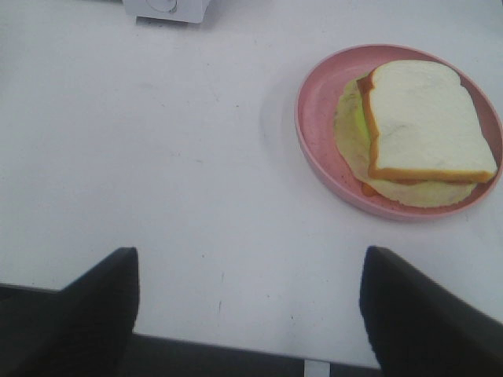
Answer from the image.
How far does the hand need to go straight ahead to be even with the salmon-pink round plate at pixel (320, 92)? Still 0.334 meters.
quick check: the sandwich at pixel (411, 141) left or right of the tool tip Looks like right.
How much farther forward along the tool axis is the sandwich at pixel (411, 141) than the fingertips? 0.241 meters forward.
Before approaching the salmon-pink round plate at pixel (320, 92), how far must I move horizontally and vertically to be lined up? Translate 0.083 meters to the right and 0.002 meters up.
